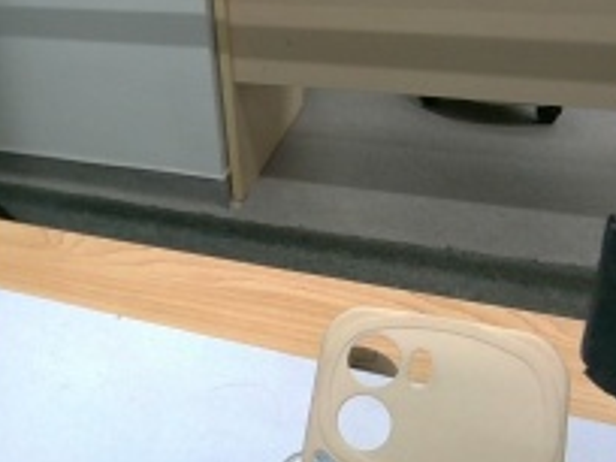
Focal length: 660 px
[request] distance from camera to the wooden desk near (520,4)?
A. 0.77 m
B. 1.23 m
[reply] B
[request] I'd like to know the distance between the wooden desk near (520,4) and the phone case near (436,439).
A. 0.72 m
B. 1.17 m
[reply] B
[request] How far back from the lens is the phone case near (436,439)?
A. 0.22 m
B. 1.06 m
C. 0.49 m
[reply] A
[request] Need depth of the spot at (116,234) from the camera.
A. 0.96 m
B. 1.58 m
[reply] B
